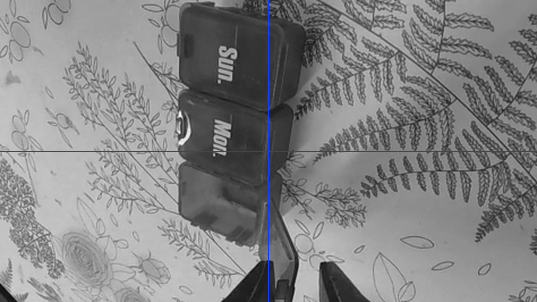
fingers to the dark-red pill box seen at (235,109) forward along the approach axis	0.04 m
